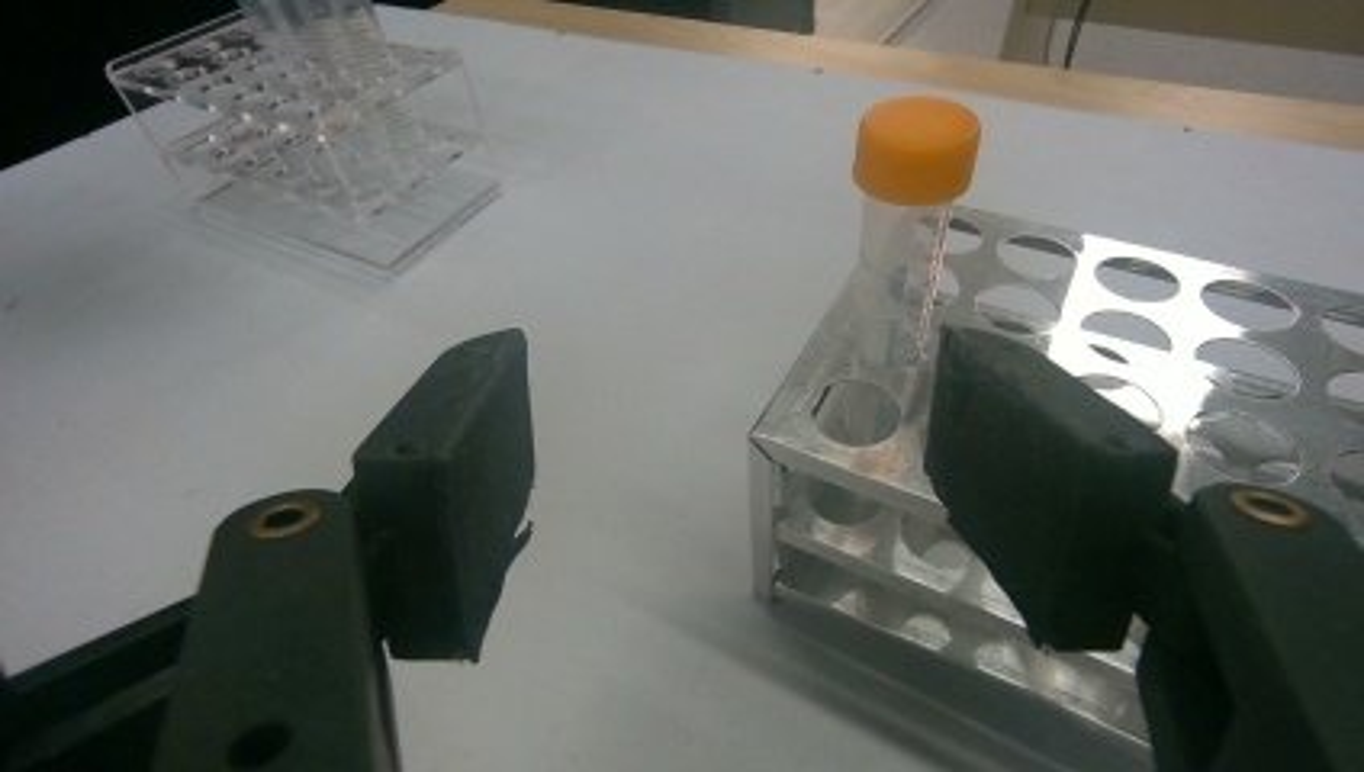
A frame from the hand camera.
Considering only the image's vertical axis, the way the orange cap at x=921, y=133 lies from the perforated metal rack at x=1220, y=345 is up.
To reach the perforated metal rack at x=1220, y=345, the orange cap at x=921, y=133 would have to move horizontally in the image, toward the right.
